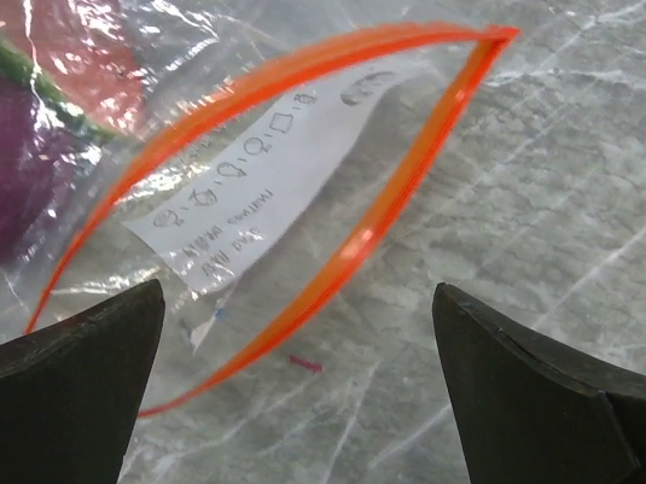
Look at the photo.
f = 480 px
Operator: Depth reading at the spot at pixel <413, 0> (centimeters)? Tell me briefly.
Robot: Maybe 24.8cm.
Operator: At what distance from the camera does the spot at pixel <103, 74> appear (centimeters)? Tell me briefly.
Robot: Estimated at 21.8cm.
Operator: What is the depth value of the spot at pixel <382, 316> (centimeters)? Answer in a sentence.
Robot: It's roughly 22.8cm from the lens.
Operator: Is the spot at pixel <281, 151> more remote from the camera than the spot at pixel <587, 449>? Answer yes or no.
Robot: Yes
Operator: Estimate the real-world distance between the spot at pixel <587, 449> and the spot at pixel <382, 316>. Give it in centimeters. Tell me briefly.
Robot: Approximately 16.2cm.
Operator: Work out how far the spot at pixel <413, 0> is from the spot at pixel <537, 30>. Give it in centimeters. Tell me briefly.
Robot: Around 7.1cm.
Operator: The spot at pixel <400, 217> is how far from the spot at pixel <103, 74> (centimeters)? Tell me briefly.
Robot: Close to 15.7cm.
Operator: What's the distance from my viewpoint to the spot at pixel <537, 30> (centimeters)? Answer in a sentence.
Robot: The camera is 25.8cm from the spot at pixel <537, 30>.
